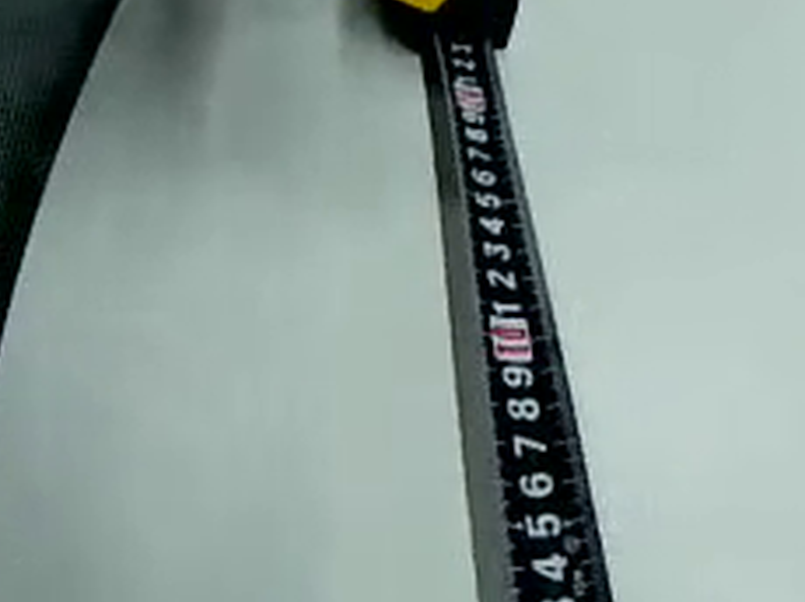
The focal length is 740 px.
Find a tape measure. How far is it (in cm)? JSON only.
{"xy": [537, 540], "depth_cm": 15.8}
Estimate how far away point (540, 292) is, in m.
0.20
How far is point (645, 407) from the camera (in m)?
0.19
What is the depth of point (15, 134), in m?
0.25
